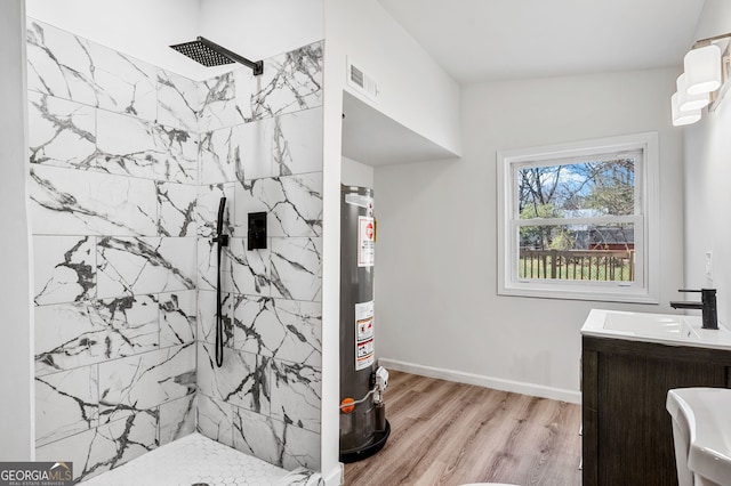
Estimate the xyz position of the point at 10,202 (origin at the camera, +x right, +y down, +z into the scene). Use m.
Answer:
(-0.73, -0.08, 0.80)

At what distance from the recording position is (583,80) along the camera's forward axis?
3.18 metres

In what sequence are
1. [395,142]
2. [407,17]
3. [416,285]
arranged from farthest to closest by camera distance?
[416,285] → [395,142] → [407,17]

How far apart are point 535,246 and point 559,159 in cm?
80

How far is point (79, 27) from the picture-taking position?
6.23 feet

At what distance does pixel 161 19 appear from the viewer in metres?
2.25

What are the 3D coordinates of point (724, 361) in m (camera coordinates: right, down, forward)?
(1.44, 0.47, 1.55)

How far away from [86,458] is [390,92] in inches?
103

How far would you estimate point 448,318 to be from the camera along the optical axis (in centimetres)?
378

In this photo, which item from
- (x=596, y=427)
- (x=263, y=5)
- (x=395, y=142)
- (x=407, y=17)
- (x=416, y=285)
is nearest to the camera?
(x=596, y=427)

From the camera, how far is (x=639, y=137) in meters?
2.98

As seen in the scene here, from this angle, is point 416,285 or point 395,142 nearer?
point 395,142

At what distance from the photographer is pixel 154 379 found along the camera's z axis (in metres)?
2.22

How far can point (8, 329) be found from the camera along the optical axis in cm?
80

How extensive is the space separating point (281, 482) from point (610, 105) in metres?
3.47

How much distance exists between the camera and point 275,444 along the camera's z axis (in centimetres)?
208

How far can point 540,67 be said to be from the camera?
3123mm

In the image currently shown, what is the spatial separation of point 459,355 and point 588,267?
4.54 ft

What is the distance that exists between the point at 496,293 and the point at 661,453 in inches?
76.0

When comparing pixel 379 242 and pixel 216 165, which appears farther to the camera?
pixel 379 242

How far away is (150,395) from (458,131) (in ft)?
10.5

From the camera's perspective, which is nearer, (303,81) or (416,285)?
(303,81)

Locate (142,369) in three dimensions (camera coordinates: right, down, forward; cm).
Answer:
(-124, 70, 215)
